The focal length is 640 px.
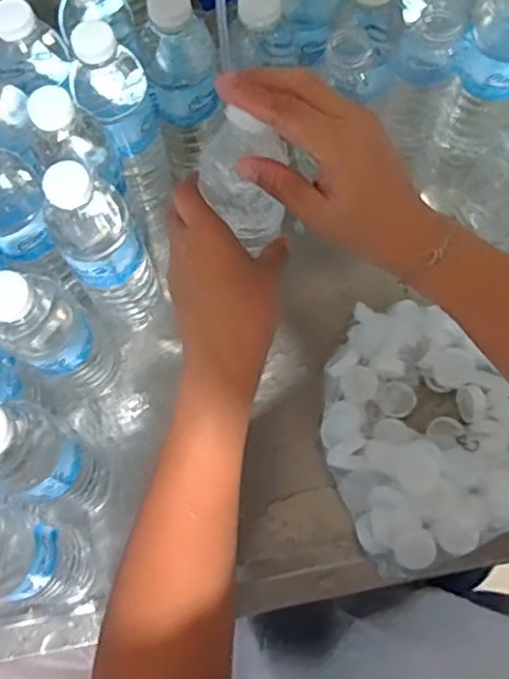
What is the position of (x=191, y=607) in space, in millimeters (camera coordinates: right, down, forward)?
(-34, 143, 341)

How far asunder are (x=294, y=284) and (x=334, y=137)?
274 mm

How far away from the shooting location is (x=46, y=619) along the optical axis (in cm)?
52.0

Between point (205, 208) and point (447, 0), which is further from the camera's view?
point (447, 0)

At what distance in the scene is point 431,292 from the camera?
384 millimetres

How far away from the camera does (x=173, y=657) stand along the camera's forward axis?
1.080ft

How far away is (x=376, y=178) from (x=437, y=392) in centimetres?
27.2

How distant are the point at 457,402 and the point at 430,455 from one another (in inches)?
3.19

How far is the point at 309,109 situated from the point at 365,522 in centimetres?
32.0

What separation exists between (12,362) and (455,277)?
1.031 ft

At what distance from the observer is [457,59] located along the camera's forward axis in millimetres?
530

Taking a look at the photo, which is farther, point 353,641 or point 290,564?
point 290,564

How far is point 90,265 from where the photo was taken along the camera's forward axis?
0.473 m

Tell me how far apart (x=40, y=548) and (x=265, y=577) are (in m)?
0.198

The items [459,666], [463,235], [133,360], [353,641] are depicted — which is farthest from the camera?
[133,360]

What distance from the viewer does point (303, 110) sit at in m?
0.349

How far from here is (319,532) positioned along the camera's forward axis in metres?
0.540

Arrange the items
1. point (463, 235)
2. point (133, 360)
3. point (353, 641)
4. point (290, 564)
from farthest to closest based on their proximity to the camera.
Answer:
point (133, 360), point (290, 564), point (353, 641), point (463, 235)

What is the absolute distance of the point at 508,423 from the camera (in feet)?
1.749

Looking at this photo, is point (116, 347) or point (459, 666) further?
point (116, 347)

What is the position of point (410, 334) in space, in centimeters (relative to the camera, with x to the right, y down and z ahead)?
(13.7, -0.4, 56.6)

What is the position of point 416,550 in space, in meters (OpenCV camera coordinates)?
(0.124, 0.161, 0.496)

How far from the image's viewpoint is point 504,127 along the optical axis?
61.7cm
